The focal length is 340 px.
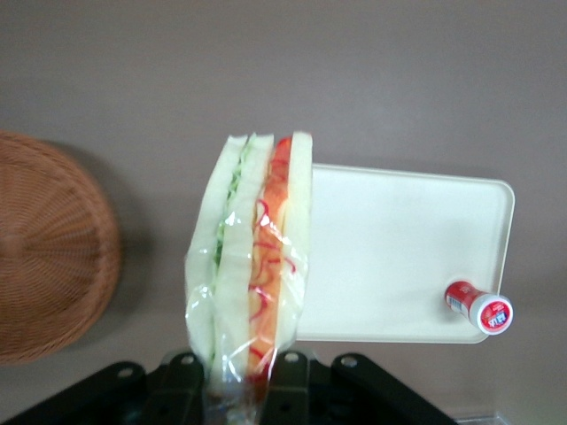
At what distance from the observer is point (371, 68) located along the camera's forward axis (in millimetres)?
489

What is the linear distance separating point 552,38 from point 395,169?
30.5cm

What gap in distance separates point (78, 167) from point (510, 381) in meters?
0.74

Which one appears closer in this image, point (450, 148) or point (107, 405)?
point (107, 405)

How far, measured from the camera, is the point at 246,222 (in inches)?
6.03

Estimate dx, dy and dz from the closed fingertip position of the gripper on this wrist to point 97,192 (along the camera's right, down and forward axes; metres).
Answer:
(-0.220, -0.083, 0.259)

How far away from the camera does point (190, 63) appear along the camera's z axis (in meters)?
0.46

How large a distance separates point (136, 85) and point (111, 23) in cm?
8.2

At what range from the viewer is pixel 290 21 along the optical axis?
468mm

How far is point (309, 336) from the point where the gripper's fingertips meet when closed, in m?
0.39

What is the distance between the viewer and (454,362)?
0.57 meters

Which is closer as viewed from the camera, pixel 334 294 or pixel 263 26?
pixel 263 26

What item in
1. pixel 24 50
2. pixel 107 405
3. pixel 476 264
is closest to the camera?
pixel 107 405

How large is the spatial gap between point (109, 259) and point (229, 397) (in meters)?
0.37

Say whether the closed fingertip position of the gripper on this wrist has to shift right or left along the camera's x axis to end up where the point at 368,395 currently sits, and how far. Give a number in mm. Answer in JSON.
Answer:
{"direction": "right", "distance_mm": 35}

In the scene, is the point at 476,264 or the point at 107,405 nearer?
the point at 107,405

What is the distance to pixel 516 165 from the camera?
0.53m

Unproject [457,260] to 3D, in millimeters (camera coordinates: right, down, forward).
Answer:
(272, 69, 542)

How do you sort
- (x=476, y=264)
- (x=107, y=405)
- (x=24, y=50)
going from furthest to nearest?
(x=476, y=264) > (x=24, y=50) > (x=107, y=405)

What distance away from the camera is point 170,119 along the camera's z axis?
0.47 metres

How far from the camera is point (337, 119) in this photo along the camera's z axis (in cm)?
49.4

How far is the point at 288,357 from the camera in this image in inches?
4.60

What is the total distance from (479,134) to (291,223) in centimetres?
48.4

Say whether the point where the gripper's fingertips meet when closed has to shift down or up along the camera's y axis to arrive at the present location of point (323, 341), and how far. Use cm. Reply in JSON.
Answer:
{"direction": "down", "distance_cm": 14.2}

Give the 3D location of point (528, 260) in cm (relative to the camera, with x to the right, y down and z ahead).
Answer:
(39.6, 7.2, 55.7)

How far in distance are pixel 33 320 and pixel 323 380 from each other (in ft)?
1.68

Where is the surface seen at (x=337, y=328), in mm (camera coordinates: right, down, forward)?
(80, 173, 534)
